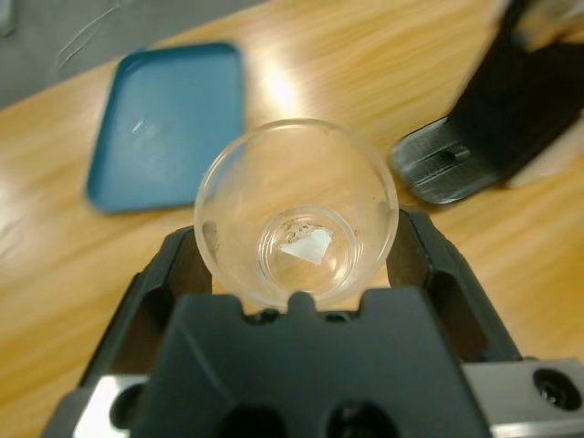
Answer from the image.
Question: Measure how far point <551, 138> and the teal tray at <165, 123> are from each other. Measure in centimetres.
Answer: Estimated: 37.7 centimeters.

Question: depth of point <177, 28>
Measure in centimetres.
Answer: Its depth is about 162.5 centimeters.

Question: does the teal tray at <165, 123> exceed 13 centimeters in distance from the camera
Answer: yes

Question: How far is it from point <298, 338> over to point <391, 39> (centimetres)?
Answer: About 43.6 centimeters, straight-line.

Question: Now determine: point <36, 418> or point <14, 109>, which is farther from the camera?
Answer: It's point <14, 109>.

